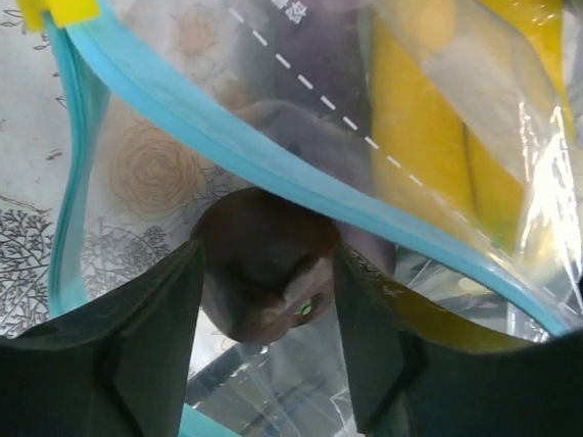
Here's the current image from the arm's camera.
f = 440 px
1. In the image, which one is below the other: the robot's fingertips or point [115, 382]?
In the image, point [115, 382] is below the robot's fingertips.
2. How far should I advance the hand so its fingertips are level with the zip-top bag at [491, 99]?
0.038 m from the fingertips.
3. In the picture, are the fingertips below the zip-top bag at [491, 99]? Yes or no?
Yes.
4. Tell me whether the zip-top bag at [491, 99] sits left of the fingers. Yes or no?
no
